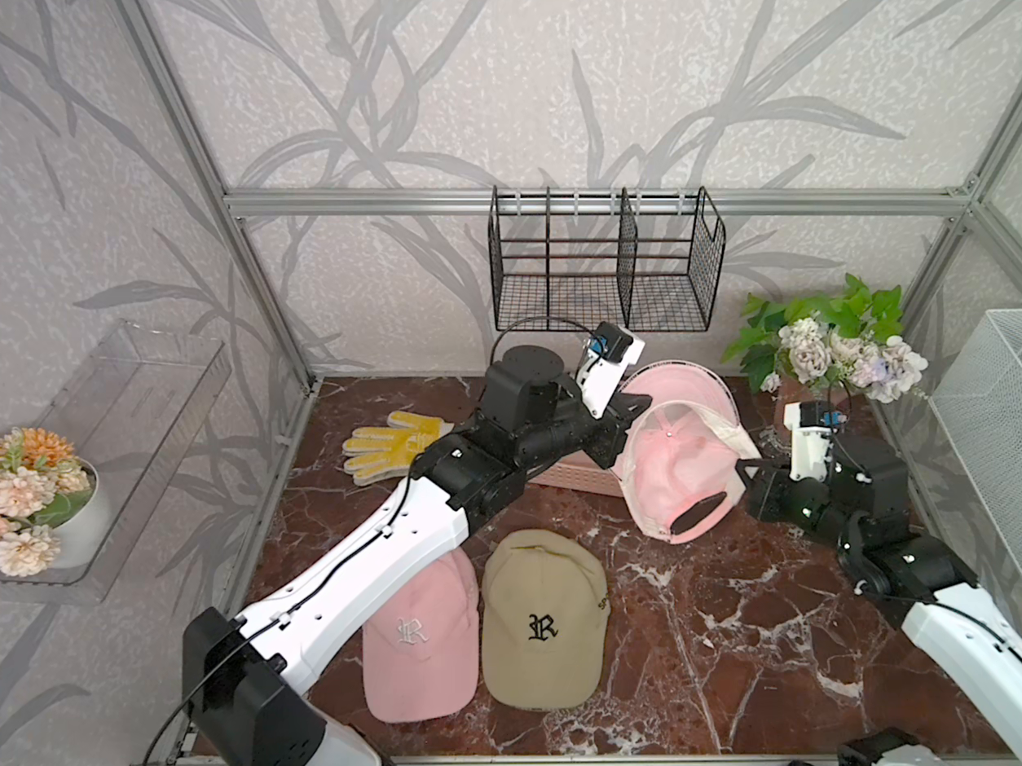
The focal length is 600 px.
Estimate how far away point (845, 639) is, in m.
0.891
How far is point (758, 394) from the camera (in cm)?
91.1
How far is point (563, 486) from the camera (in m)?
1.037
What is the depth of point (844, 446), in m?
0.596
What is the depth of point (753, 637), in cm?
89.3
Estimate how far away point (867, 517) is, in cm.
57.3
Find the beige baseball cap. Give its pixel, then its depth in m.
(544, 599), 0.830 m
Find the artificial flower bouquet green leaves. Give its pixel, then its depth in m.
(852, 337), 0.870 m
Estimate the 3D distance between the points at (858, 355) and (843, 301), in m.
0.084
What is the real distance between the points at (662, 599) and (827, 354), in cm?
43.9
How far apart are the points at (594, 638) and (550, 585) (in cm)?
11.2
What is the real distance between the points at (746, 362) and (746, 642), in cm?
42.2
